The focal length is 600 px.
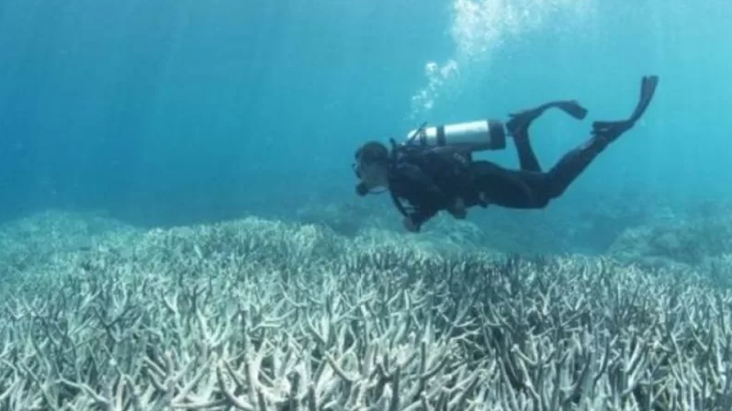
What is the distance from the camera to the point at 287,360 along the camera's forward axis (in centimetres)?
337

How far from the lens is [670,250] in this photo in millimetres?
15830

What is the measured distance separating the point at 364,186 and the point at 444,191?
0.99 meters

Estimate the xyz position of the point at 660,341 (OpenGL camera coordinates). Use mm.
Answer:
(2268, -1051, -4627)

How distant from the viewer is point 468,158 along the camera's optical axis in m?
7.86

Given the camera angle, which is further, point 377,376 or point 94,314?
point 94,314

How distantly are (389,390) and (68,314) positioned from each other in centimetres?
331

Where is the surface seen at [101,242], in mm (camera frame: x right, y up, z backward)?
(-6154, -869, -13973)

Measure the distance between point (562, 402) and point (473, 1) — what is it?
4669 cm

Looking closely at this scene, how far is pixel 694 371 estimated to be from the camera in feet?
12.5

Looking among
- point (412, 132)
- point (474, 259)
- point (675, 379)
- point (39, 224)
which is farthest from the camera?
point (39, 224)

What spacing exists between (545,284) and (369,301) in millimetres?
2614

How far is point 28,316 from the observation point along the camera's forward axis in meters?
5.29

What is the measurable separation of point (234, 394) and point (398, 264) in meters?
5.00

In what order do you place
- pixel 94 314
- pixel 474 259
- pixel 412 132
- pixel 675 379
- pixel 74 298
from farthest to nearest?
pixel 474 259
pixel 412 132
pixel 74 298
pixel 94 314
pixel 675 379

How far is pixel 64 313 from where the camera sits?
17.2ft

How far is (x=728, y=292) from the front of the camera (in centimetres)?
799

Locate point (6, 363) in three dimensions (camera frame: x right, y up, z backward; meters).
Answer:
(-2.33, -1.03, -3.86)

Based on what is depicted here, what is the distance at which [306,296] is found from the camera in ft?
17.8

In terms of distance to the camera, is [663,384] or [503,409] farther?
[663,384]

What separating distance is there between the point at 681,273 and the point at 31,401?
34.4ft

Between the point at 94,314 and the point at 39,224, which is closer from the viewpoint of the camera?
the point at 94,314

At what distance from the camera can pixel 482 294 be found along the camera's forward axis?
575 centimetres
